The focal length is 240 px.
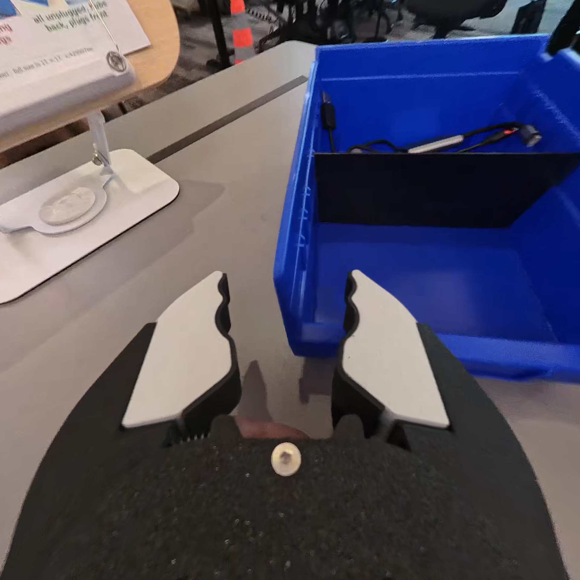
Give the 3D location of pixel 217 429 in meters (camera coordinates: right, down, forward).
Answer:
(-0.017, 0.033, 0.057)

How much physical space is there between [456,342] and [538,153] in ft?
0.524

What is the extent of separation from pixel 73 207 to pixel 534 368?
0.439m

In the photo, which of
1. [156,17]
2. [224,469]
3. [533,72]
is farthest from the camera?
[533,72]

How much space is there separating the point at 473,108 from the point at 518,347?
0.908 feet

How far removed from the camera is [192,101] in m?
0.433

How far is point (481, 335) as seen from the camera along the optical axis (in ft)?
0.624

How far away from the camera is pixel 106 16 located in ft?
0.600

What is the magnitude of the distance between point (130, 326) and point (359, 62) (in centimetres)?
34.1

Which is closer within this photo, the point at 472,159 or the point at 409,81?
the point at 472,159

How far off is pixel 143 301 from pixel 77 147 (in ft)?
1.103

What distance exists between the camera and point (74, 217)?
27.9cm

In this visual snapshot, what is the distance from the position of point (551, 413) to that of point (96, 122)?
439mm

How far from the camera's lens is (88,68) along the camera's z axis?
0.169 metres

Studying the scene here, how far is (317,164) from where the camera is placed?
20.1 centimetres

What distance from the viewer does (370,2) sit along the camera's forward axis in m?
2.614

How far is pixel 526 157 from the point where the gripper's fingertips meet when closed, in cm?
19.9

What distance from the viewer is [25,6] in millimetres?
159

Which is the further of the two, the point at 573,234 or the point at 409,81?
the point at 409,81

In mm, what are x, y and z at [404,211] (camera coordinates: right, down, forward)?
(110, -76, 233)

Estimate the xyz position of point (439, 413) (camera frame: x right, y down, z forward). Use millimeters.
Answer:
(37, 31, 61)

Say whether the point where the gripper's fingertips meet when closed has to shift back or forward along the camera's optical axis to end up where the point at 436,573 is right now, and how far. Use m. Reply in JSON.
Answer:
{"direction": "back", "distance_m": 0.107}

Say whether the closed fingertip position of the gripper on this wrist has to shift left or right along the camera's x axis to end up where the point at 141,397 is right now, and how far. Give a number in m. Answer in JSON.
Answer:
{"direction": "left", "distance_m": 0.038}

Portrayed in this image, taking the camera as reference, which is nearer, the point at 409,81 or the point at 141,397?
the point at 141,397

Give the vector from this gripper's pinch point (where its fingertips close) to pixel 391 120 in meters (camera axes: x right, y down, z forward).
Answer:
(0.120, -0.188, 0.142)

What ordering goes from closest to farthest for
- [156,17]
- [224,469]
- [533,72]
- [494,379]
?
[224,469] → [494,379] → [156,17] → [533,72]

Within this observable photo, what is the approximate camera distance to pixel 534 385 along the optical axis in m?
0.170
